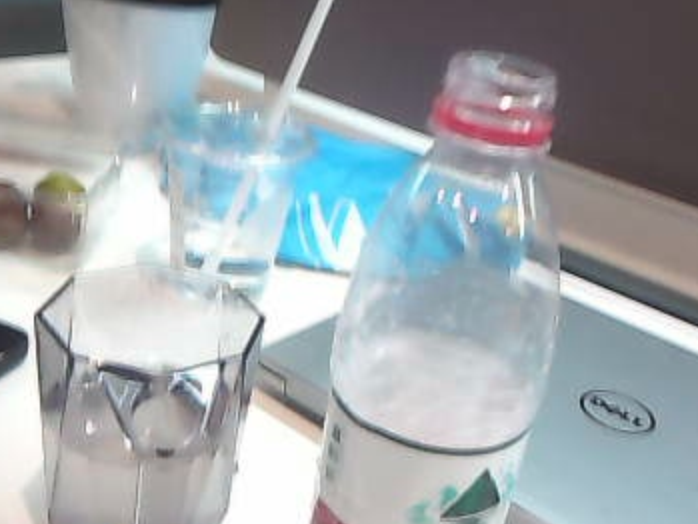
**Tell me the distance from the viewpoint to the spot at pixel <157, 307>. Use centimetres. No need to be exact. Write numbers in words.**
thirty-seven centimetres

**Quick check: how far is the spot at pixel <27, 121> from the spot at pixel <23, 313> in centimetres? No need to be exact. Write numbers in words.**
thirty-one centimetres

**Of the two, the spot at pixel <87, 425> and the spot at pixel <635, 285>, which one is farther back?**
the spot at pixel <635, 285>

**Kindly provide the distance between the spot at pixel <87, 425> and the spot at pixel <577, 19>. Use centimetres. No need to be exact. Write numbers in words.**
sixty centimetres

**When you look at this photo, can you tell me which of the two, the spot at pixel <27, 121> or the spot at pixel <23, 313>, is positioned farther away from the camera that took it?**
the spot at pixel <27, 121>

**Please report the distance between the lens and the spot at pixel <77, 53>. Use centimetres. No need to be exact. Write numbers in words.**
seventy-seven centimetres

